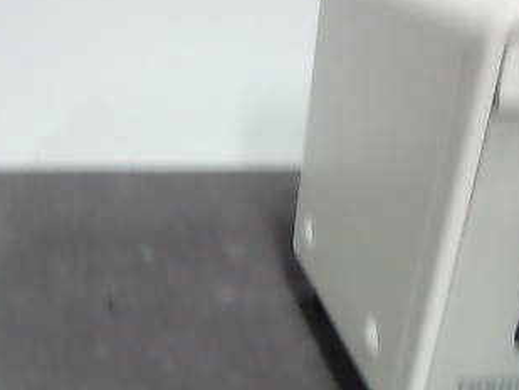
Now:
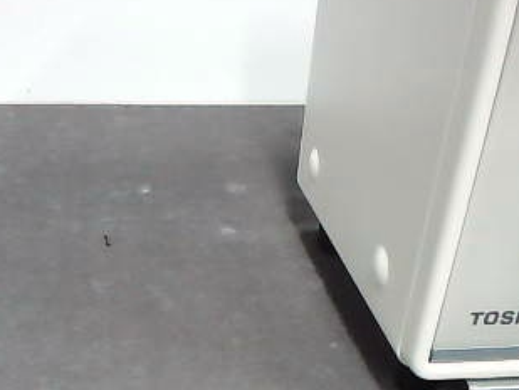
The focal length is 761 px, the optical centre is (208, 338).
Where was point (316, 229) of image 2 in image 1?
[311, 294]
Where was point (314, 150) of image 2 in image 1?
[309, 220]
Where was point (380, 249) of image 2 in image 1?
[370, 318]
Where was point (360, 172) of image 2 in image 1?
[350, 245]
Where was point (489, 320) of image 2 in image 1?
[474, 388]
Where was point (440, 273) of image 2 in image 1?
[425, 345]
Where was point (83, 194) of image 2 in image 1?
[88, 259]
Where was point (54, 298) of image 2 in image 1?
[60, 362]
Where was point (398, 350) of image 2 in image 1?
out of view
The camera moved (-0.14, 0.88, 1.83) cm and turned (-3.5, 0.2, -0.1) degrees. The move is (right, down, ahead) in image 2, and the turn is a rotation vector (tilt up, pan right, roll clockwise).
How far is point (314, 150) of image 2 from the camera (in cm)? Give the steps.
In image 1: (309, 220)
Lens distortion: small
Corrected for the turn = (309, 220) rotated by (3.5, -0.2, 0.1) degrees = (308, 172)
Shift in y = 172 − 150 = 22 px
Pixels from centre = 172 − 338 = -166 px
Depth = (focal length × move down − pixels from centre × move ahead) / shift = (761 × 0.88 − (-166) × 1.83) / 22 = (669.68 − (-303.78)) / 22 = 973.46 / 22 = 44.2 cm
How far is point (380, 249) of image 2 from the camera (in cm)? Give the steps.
In image 1: (370, 318)
Lens distortion: small
Corrected for the turn = (370, 318) rotated by (3.5, -0.2, 0.1) degrees = (368, 272)
Shift in y = 272 − 249 = 23 px
Pixels from centre = 272 − 338 = -66 px
Depth = (focal length × move down − pixels from centre × move ahead) / shift = (761 × 0.88 − (-66) × 1.83) / 23 = (669.68 − (-120.78)) / 23 = 790.46 / 23 = 34.4 cm
